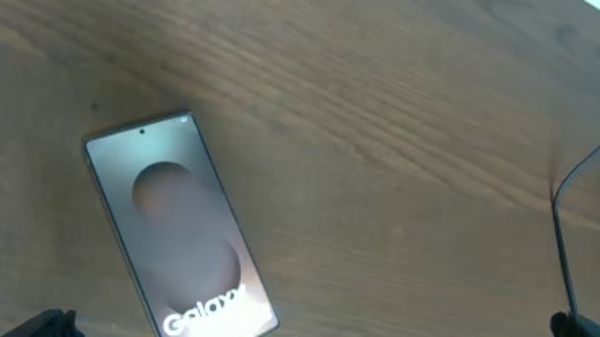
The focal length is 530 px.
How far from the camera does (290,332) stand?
374mm

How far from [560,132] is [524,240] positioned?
0.528 feet

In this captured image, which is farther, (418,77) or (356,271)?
(418,77)

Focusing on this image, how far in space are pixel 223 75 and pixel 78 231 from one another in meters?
0.156

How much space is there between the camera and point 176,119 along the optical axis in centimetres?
36.9

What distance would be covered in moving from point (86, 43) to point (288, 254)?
0.204m

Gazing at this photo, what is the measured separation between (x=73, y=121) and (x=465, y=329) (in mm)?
346

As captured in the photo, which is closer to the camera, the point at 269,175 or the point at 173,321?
the point at 173,321

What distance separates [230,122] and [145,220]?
10.0cm

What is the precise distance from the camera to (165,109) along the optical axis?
38.0 centimetres

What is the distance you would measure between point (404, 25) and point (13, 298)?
1.339 ft

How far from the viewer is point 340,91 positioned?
1.509 ft

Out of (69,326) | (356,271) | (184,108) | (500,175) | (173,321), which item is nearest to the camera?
(69,326)

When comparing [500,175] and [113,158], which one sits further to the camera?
[500,175]

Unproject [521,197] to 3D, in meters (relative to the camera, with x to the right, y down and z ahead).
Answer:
(0.227, 0.030, 0.529)

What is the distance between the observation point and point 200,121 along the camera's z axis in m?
0.390

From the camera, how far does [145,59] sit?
0.384 meters

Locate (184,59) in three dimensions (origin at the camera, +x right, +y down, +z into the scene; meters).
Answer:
(-0.086, -0.082, 0.399)

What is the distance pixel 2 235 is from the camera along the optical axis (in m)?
0.311

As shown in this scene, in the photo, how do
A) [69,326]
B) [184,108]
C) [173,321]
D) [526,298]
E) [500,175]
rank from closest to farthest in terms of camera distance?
1. [69,326]
2. [173,321]
3. [184,108]
4. [526,298]
5. [500,175]

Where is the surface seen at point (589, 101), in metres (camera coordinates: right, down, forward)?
(0.366, -0.084, 0.644)

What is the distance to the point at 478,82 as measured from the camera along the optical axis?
1.813ft

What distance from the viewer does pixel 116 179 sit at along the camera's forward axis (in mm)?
342
